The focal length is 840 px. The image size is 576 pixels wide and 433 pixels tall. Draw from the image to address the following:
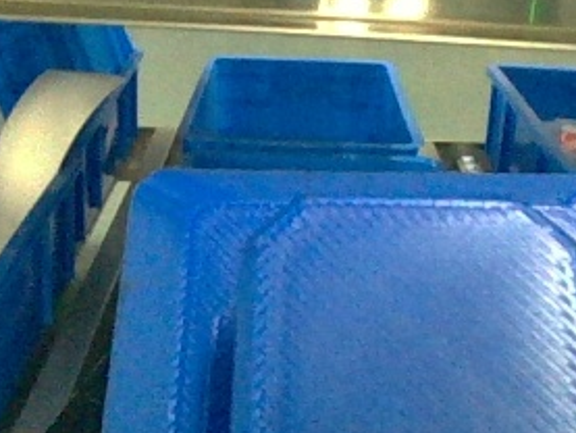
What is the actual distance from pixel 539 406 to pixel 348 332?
1.5 centimetres

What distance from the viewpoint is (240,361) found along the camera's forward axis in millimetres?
62

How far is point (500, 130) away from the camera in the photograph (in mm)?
1318

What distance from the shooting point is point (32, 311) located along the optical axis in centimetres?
88.3

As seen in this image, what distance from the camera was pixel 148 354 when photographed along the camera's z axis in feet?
0.215

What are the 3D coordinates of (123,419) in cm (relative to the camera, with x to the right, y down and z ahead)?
(-1.2, 1.5, 6.5)

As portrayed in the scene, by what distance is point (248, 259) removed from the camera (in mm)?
65

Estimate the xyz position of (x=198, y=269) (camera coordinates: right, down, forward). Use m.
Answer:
(-0.007, 0.004, 0.066)

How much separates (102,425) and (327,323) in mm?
19

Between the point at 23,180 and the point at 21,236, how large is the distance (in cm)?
19.1

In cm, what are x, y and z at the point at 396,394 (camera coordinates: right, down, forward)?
(0.8, 1.3, 6.2)

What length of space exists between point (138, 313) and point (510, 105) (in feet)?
4.225

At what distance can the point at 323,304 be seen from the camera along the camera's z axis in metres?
0.064

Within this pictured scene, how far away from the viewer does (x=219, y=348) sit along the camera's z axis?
0.065 m

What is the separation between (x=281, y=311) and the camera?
0.063 m

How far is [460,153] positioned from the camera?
4.449 feet
